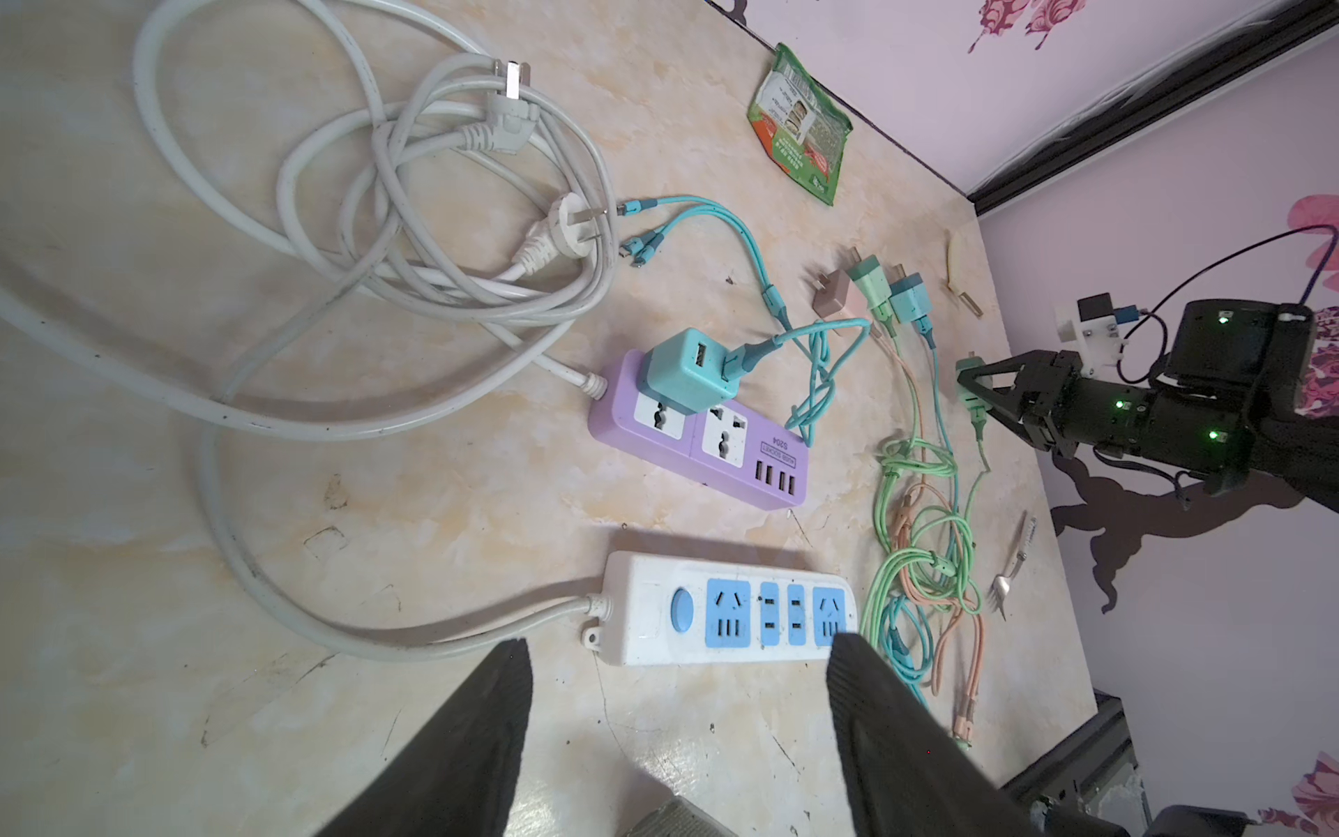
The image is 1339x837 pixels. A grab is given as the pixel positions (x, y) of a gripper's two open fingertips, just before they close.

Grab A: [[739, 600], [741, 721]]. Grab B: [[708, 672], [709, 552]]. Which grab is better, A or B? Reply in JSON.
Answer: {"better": "B", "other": "finger_hits_object"}

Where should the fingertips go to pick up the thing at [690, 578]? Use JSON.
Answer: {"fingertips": [[709, 679], [713, 546]]}

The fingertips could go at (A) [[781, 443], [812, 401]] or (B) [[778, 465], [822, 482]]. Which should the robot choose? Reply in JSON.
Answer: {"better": "A", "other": "misses"}

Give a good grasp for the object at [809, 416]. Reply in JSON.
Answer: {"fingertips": [[783, 404], [817, 441]]}

